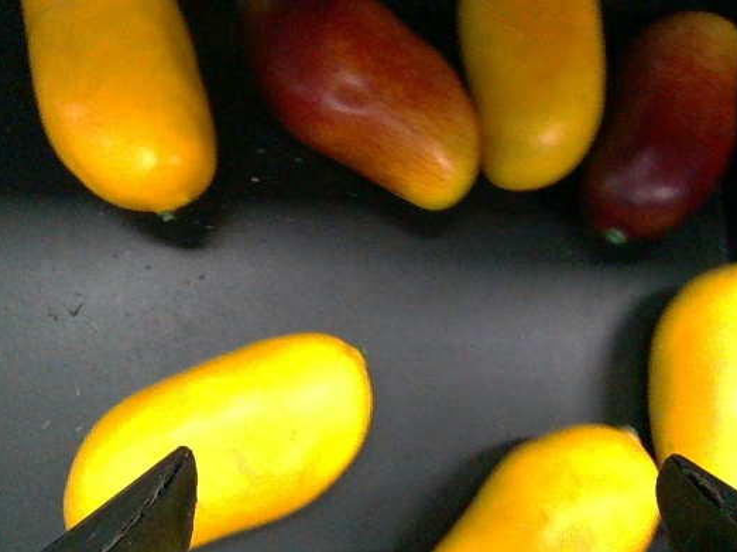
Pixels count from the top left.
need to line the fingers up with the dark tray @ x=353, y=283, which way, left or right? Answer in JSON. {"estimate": "left"}
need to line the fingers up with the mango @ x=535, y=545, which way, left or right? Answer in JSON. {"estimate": "right"}
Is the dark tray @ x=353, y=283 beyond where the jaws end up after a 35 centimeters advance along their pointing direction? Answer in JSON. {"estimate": false}
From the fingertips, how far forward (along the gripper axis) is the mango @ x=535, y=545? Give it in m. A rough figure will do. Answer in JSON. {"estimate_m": 0.06}
